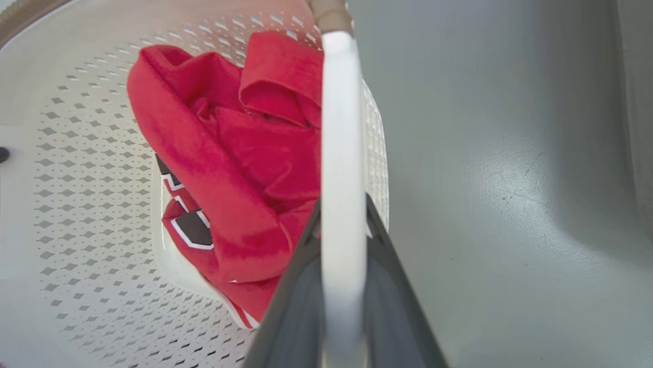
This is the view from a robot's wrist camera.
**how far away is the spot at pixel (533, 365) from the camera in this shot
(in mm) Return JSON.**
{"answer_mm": 336}

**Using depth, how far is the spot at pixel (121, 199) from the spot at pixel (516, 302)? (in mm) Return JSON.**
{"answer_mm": 435}

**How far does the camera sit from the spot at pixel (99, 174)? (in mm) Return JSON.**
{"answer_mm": 257}

